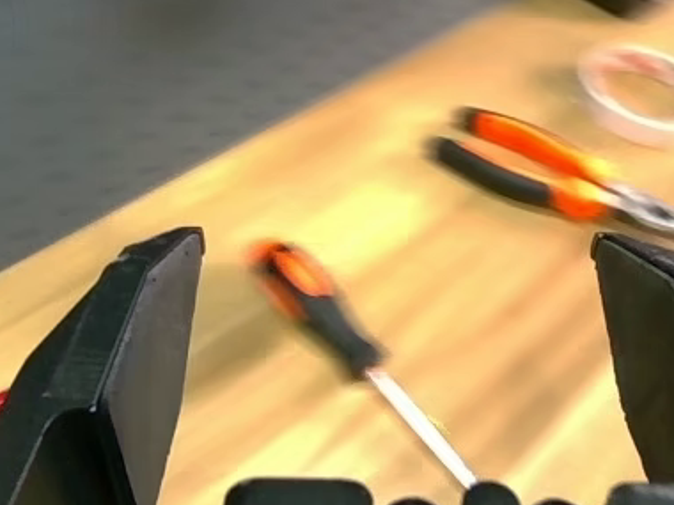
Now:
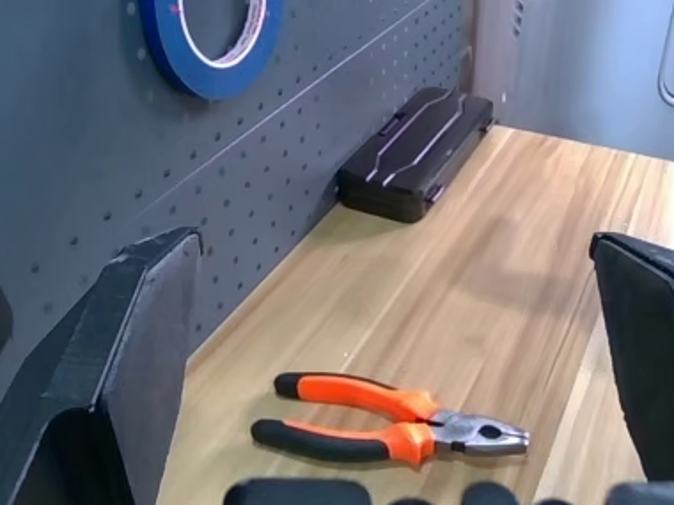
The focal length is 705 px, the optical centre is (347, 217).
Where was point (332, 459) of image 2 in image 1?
[497, 190]
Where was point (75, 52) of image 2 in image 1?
out of view
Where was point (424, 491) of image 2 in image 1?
[577, 243]
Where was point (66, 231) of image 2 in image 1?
out of view
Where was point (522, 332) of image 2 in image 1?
out of view
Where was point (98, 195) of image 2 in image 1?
out of view
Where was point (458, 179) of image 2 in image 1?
out of view
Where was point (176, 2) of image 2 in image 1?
out of view
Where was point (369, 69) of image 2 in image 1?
out of view
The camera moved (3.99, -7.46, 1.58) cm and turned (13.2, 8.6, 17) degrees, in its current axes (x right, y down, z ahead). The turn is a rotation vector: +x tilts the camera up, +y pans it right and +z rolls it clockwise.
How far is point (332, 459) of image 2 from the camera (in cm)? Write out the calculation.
Same point in image 1: (497, 190)
Lens distortion: small
Without the rotation = (497, 190) rotated by (-13.2, -8.6, -17) degrees = (401, 324)
Disparity in y = 324 - 459 = -135 px
Pixels from centre = 324 - 217 = 107 px
Depth = (focal length * move down - pixels from centre * move ahead) / disparity = (705 * (-7.46) - 107 * 1.58) / (-135) = (-5259.3 - 169.06) / (-135) = -5428.36 / (-135) = 40.2 cm
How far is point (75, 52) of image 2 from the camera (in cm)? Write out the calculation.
Same point in image 1: out of view, so can't triangulate
Estimated depth ~ 33.5 cm
